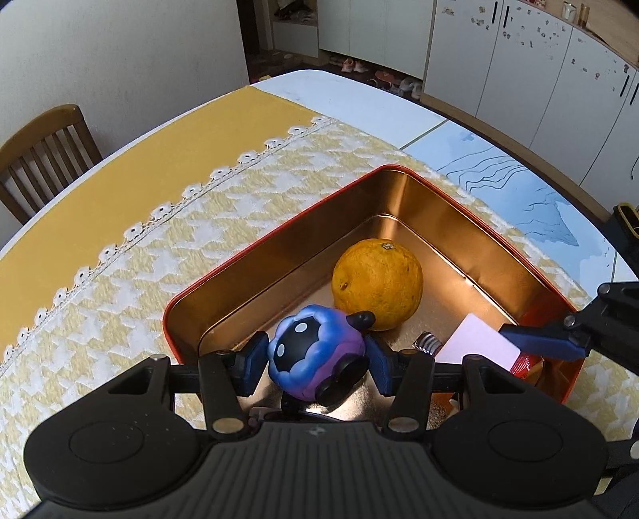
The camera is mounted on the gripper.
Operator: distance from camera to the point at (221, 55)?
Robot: 0.912 m
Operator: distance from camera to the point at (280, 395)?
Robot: 0.170 m
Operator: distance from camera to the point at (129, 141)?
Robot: 0.878 m
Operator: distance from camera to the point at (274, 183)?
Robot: 0.275 m
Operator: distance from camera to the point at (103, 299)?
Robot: 0.212 m
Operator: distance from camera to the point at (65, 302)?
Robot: 0.211 m
